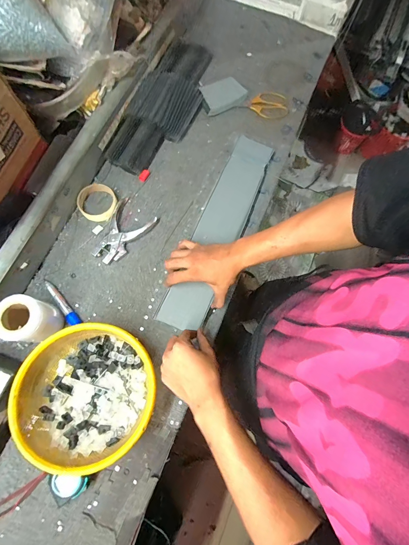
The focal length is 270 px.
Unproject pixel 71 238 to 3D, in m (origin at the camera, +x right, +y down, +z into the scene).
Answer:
(-0.302, -0.078, 0.622)

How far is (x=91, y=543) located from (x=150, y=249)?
54.5 centimetres

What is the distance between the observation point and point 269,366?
35.7 centimetres

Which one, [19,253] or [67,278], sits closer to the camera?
[19,253]

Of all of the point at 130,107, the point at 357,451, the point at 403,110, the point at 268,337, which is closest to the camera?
the point at 357,451

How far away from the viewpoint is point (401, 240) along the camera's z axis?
376mm

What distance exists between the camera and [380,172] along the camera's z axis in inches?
14.09

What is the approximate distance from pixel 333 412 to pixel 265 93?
0.810m

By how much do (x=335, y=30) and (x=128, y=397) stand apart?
3.723 ft

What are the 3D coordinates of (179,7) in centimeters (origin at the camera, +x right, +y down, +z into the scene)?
(-6.9, -74.6, 76.7)

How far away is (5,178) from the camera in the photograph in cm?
55.7

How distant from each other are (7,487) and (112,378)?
0.251 m

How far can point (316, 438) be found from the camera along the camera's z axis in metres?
0.258

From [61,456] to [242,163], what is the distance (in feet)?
2.324

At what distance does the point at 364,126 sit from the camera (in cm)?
159.3

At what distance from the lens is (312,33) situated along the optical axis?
827 millimetres

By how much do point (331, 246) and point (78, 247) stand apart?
52.0 cm

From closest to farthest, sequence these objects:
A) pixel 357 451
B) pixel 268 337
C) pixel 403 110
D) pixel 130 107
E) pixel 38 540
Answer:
pixel 357 451
pixel 268 337
pixel 38 540
pixel 130 107
pixel 403 110

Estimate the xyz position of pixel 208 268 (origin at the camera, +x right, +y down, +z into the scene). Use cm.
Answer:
(0.7, -0.7, 52.6)

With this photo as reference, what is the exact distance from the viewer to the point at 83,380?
1.664 feet

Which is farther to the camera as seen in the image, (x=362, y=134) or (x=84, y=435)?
(x=362, y=134)

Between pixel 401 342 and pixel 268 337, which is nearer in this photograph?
pixel 401 342

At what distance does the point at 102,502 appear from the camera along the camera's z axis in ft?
1.605
